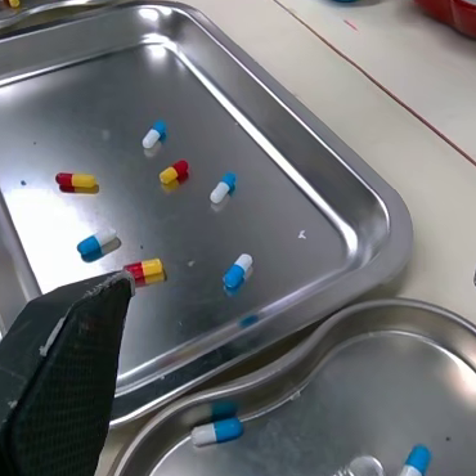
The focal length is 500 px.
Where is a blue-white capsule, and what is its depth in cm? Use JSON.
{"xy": [220, 431], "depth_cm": 19.9}
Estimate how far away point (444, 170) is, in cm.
30.4
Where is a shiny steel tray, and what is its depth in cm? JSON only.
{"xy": [34, 103], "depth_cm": 34.4}
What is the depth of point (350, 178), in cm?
27.4
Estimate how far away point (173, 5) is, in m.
0.385
